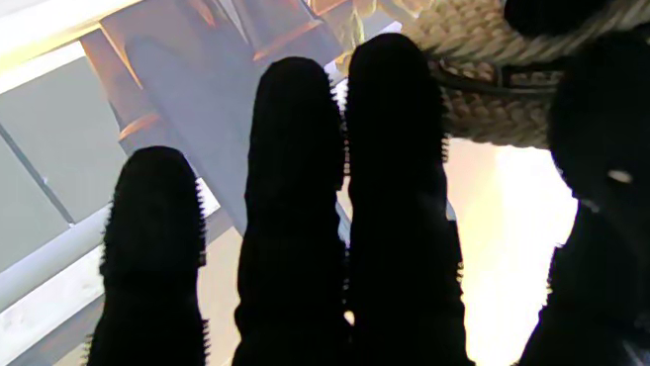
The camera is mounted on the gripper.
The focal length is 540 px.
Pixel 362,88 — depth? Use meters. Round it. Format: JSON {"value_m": 0.11}
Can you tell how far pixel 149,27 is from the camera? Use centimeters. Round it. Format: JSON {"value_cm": 38}
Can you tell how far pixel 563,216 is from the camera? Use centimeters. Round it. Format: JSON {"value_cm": 67}
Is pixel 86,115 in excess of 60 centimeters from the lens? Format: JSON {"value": false}
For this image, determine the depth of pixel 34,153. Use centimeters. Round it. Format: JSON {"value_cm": 34}
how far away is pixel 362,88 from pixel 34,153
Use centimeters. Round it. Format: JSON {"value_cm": 29}
